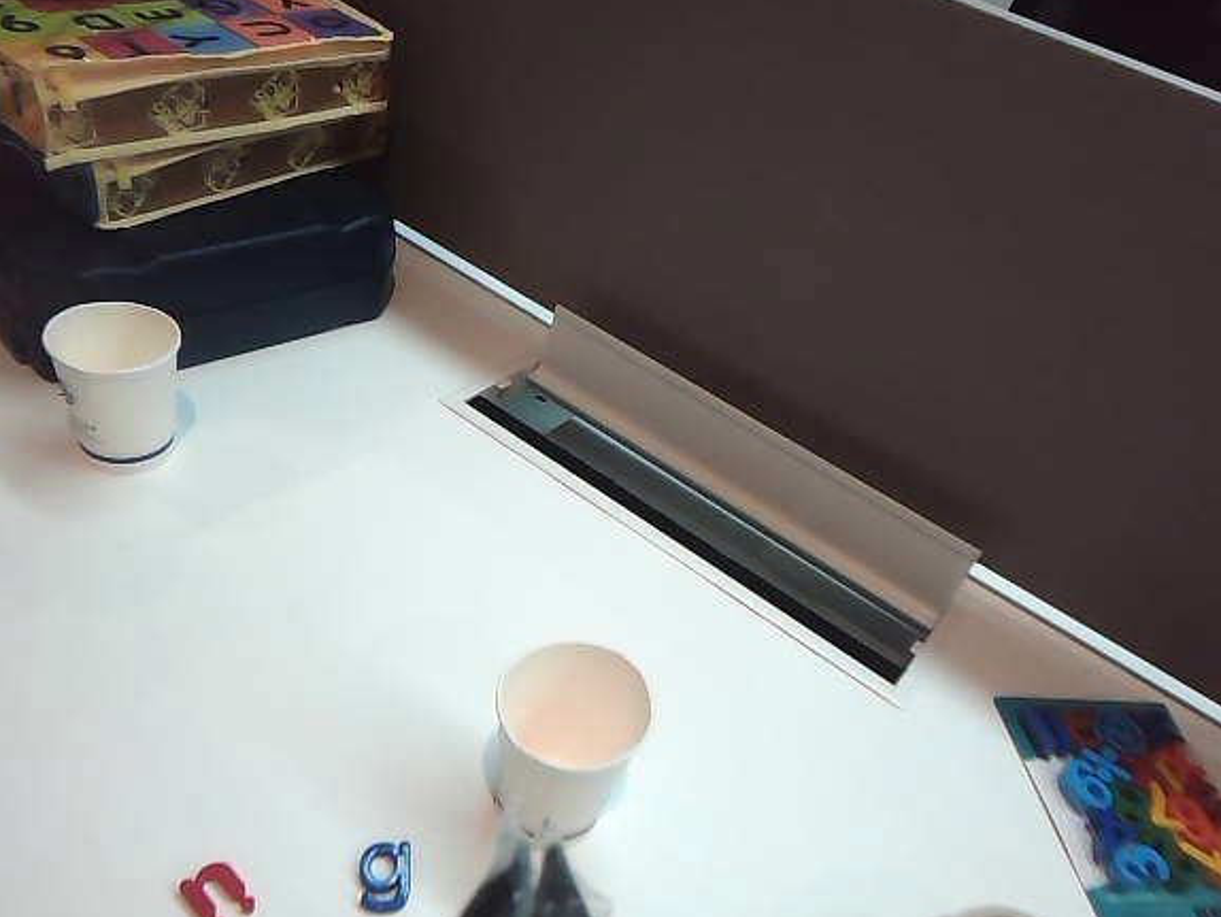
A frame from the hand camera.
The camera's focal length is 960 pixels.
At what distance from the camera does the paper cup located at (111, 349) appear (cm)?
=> 59.6 centimetres
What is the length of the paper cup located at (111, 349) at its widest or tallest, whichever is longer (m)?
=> 0.098 metres
